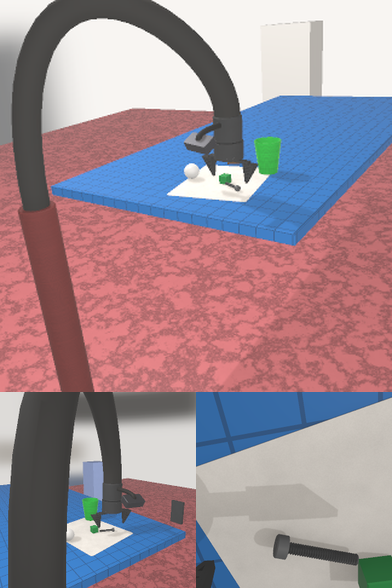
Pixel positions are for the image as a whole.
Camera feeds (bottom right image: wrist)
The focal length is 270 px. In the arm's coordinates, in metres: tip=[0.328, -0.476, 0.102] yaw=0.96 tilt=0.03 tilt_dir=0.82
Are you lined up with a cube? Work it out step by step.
Cube: at (378, 573)
Going straight down, the gripper lands at: (302, 522)
Offset right in the picture ≈ 0.049 m
Offset up in the picture ≈ -0.032 m
Picture right, in the arm's axes = (cos(yaw), sin(yaw)) = (cos(0.96), sin(0.96)) = (0.574, 0.819)
Picture up, in the arm's axes = (-sin(yaw), cos(yaw)) = (-0.819, 0.574)
Move = offset right · picture right + offset up · picture up = 0.049 · (0.574, 0.819) + (-0.032) · (-0.819, 0.574) = (0.054, 0.022) m
New position = tip + move = (0.328, -0.476) + (0.054, 0.022) = (0.382, -0.454) m
Length of the move = √(0.054² + 0.022²) = 0.058 m
Lined up (within 0.02 m)? 0.058 ≥ 0.02, so no
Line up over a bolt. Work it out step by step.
Bolt: at (295, 548)
Going straight down, the gripper lands at: (302, 522)
Offset right in the picture ≈ -0.006 m
Offset up in the picture ≈ -0.013 m
Picture right, in the arm's axes = (cos(yaw), sin(yaw)) = (cos(0.96), sin(0.96)) = (0.574, 0.819)
Picture up, in the arm's axes = (-sin(yaw), cos(yaw)) = (-0.819, 0.574)
Move = offset right · picture right + offset up · picture up = -0.006 · (0.574, 0.819) + (-0.013) · (-0.819, 0.574) = (0.007, -0.012) m
New position = tip + move = (0.328, -0.476) + (0.007, -0.012) = (0.335, -0.488) m
Length of the move = √(0.007² + (-0.012)²) = 0.014 m
Lined up already (within 0.02 m)? 0.014 < 0.02, so yes
